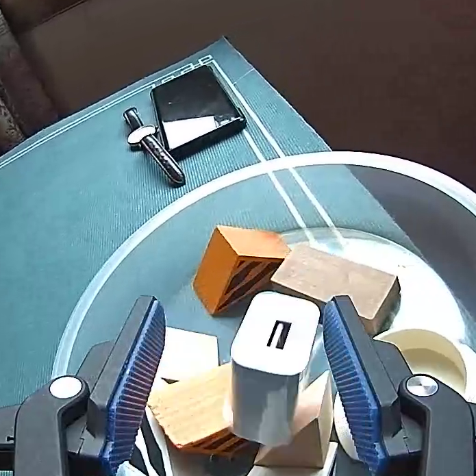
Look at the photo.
Q: What does the white charger at (271, 372) measure across? Roughly is fine. Write numbers in words.
A: two centimetres
Q: From where this photo was taken, how far away is the white charger at (271, 372)? Roughly is fine. Write numbers in words.
A: ten centimetres
